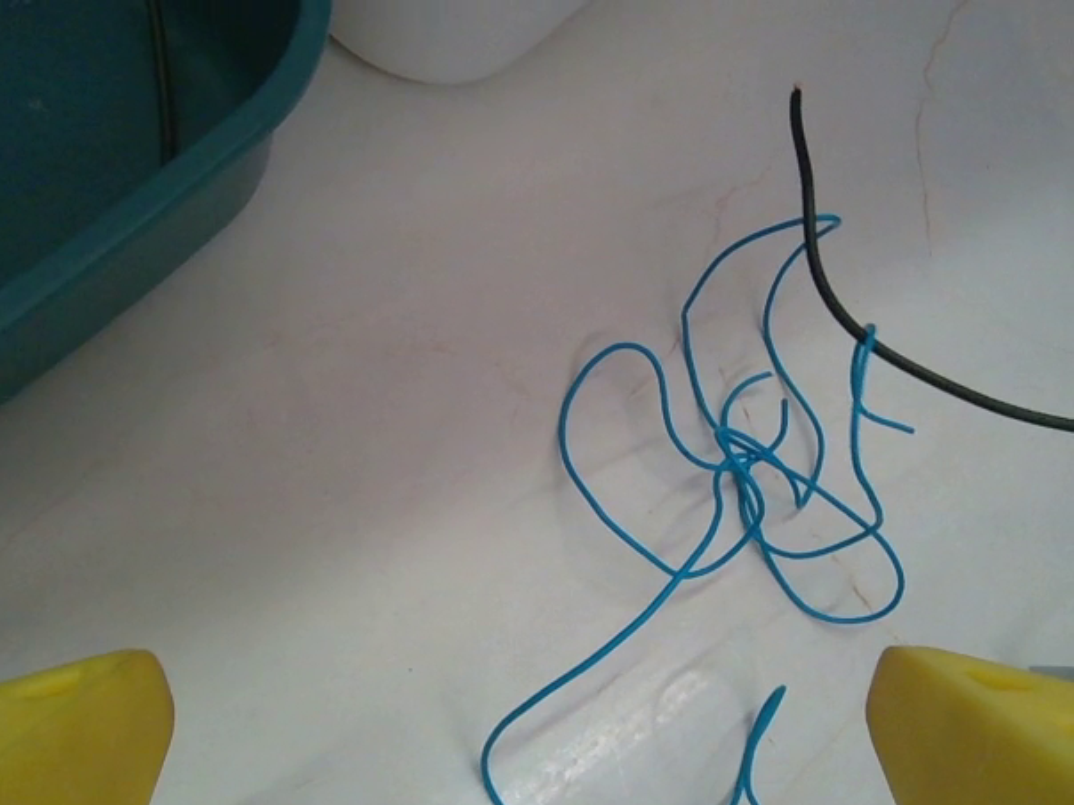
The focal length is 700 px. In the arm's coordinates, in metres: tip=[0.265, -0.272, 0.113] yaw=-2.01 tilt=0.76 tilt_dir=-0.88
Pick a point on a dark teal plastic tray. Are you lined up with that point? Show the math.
Dark teal plastic tray: at (64, 217)
Where the gripper would land if it went straight down: (379, 641)
Offset right in the picture ≈ -0.081 m
Offset up in the picture ≈ 0.102 m
Picture right, in the arm's axes = (cos(yaw), sin(yaw)) = (cos(-2.01), sin(-2.01)) = (-0.425, -0.905)
Picture up, in the arm's axes = (-sin(yaw), cos(yaw)) = (0.905, -0.425)
Move = offset right × picture right + offset up × picture up = -0.081 × (-0.425, -0.905) + 0.102 × (0.905, -0.425) = (0.127, 0.030) m
Target = tip + move = (0.265, -0.272) + (0.127, 0.030) = (0.392, -0.242) m
Length of the move = √(0.127² + 0.030²) = 0.130 m
Lined up (within 0.02 m)? 0.130 ≥ 0.02, so no
